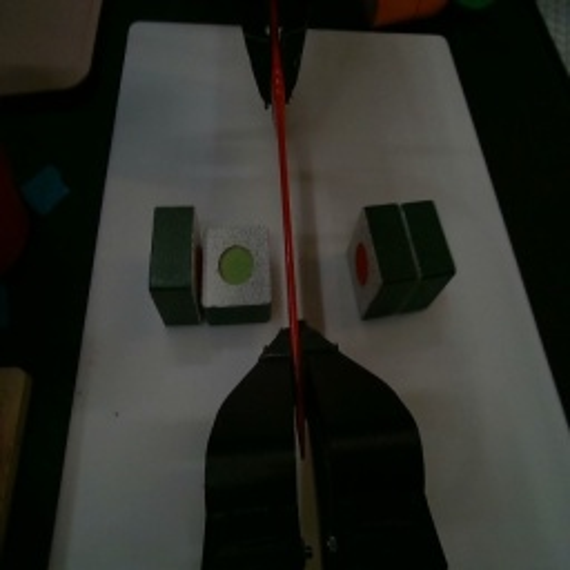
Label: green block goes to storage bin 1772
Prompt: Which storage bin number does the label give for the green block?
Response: The label says the green block goes to storage bin 1772.

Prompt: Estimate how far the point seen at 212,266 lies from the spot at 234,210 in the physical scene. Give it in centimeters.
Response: 4.8

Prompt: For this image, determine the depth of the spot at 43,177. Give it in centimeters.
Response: 20.3

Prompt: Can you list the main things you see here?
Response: I can see a white board with green and grey blocks on it, a thin red strip, and dark gripper fingers.

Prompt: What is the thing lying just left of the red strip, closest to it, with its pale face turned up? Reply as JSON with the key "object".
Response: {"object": "block"}

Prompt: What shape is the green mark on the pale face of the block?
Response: A circle

